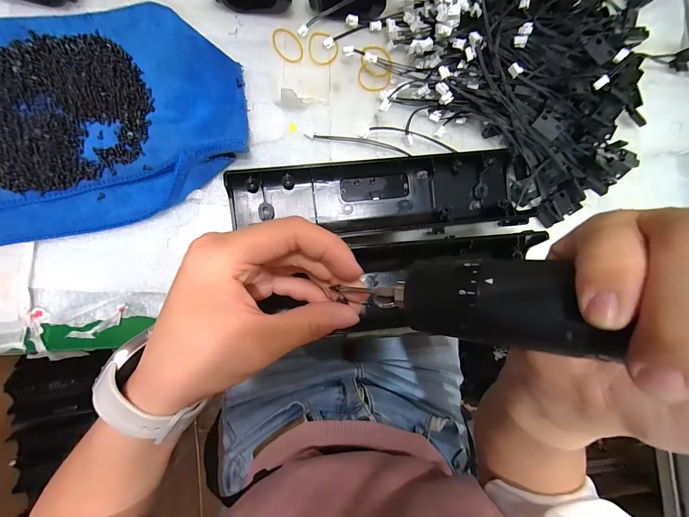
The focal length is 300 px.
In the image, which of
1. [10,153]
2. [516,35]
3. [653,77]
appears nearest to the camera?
[10,153]

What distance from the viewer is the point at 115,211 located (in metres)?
0.242

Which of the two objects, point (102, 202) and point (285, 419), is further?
point (285, 419)

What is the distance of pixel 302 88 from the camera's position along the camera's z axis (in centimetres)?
27.2

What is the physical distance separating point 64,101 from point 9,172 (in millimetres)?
67

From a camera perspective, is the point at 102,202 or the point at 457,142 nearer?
the point at 102,202

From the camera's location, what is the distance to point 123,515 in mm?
209

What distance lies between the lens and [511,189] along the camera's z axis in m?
0.279

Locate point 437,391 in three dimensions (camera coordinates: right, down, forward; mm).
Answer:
(134, 192, 432)

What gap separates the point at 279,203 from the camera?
0.255 meters

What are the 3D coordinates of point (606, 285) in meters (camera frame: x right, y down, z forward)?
(0.075, 0.008, 0.086)

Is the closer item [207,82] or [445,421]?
[207,82]

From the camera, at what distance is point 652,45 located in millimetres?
321

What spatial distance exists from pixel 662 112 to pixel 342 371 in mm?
469

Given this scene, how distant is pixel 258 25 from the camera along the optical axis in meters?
0.272

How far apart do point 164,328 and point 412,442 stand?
316mm

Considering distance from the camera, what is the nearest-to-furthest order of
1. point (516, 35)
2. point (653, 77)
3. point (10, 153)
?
point (10, 153) → point (516, 35) → point (653, 77)

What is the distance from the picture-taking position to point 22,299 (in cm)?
22.6

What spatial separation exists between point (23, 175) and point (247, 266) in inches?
8.65

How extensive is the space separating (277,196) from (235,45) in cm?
14.0

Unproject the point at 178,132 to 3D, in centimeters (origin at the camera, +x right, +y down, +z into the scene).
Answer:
(-13.7, -10.4, 24.8)

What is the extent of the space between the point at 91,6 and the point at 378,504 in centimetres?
46.0

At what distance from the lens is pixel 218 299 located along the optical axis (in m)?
0.139
